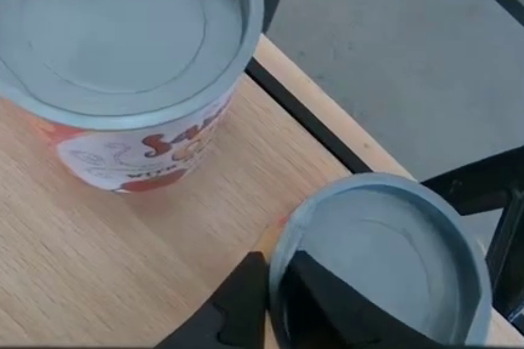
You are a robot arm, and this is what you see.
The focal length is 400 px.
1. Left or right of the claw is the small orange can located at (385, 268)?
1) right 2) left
1
